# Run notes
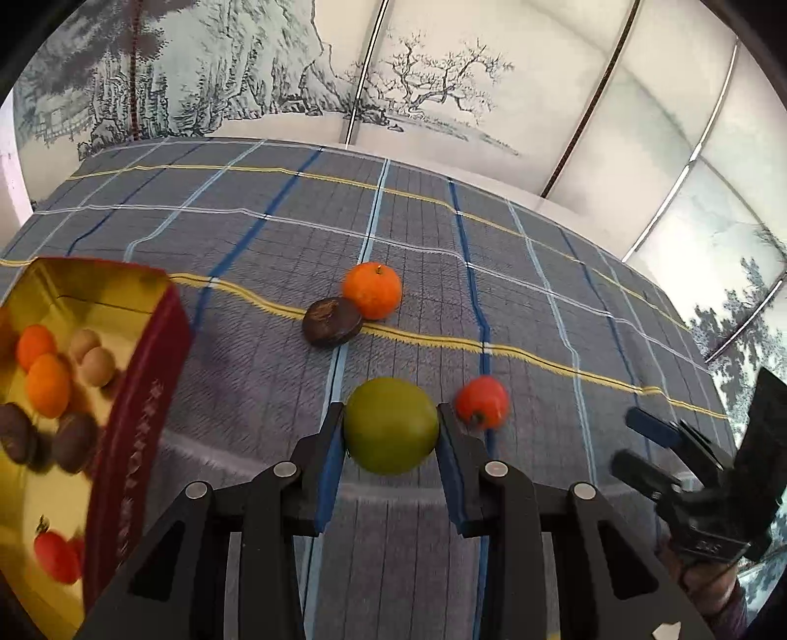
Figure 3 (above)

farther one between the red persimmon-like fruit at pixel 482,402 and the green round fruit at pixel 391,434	The red persimmon-like fruit.
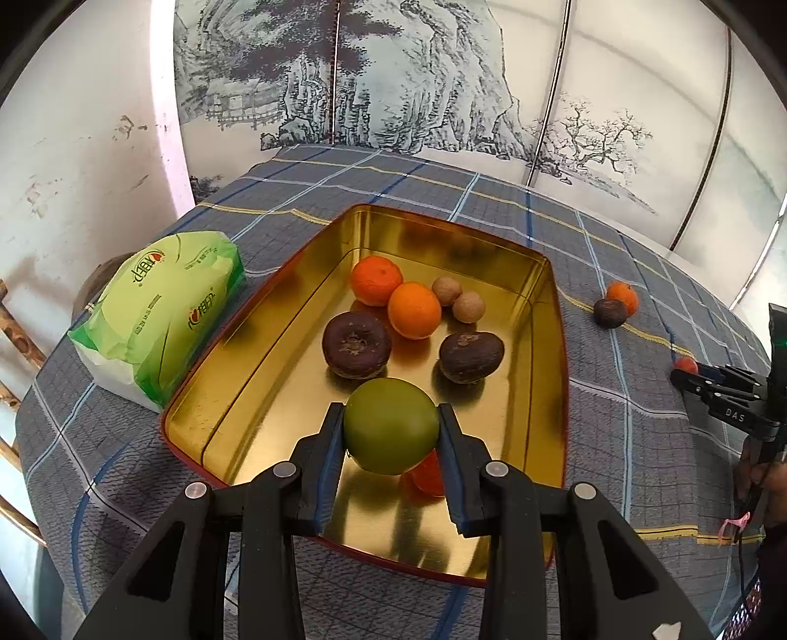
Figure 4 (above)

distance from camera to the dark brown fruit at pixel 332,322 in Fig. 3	7 inches.
